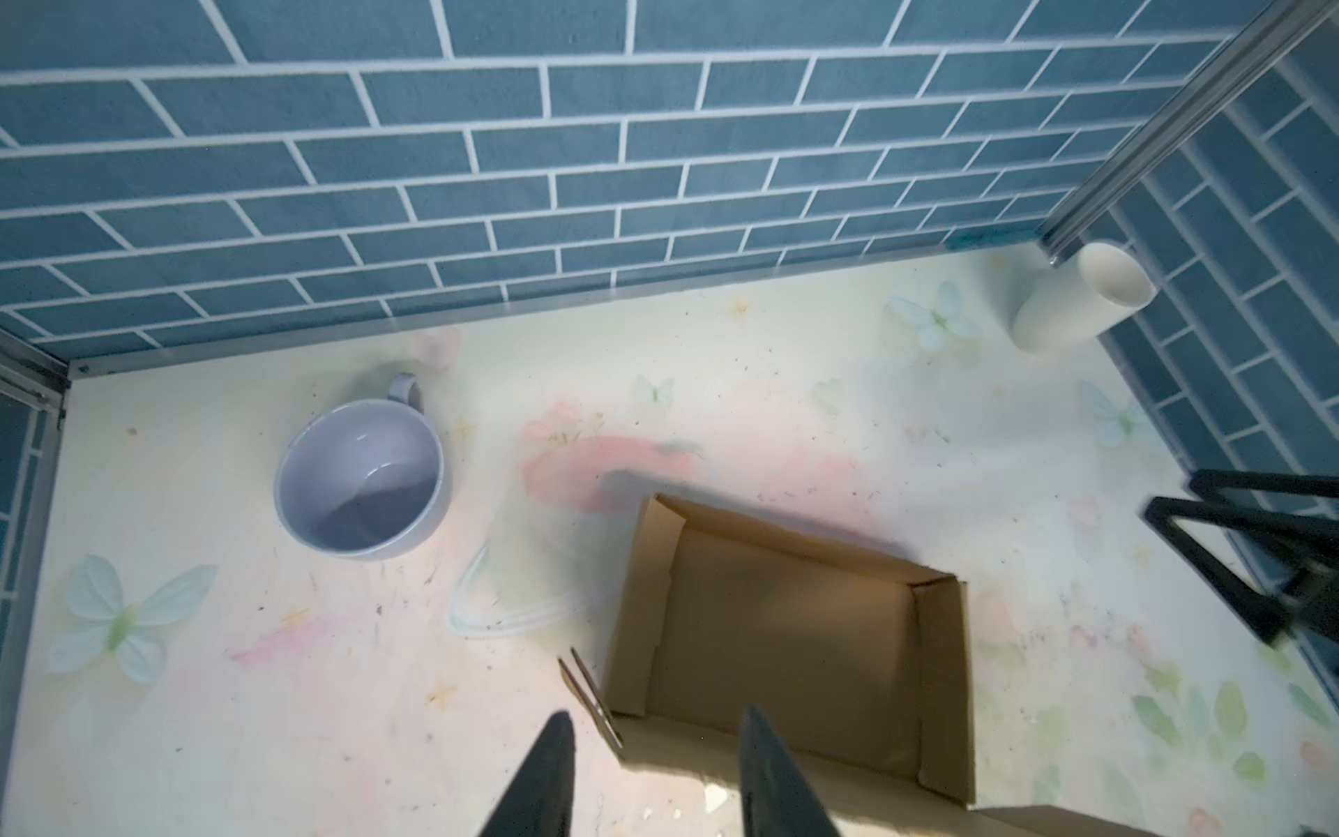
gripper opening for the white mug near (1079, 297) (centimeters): 8.5
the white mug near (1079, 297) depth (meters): 0.511
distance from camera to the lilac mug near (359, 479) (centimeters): 42.8
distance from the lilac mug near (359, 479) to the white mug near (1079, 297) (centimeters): 75.9
